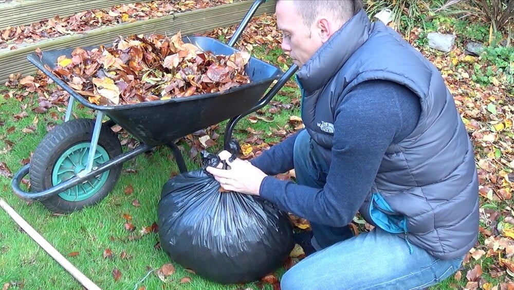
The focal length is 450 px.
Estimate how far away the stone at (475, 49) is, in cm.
509.8
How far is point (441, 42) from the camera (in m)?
5.13
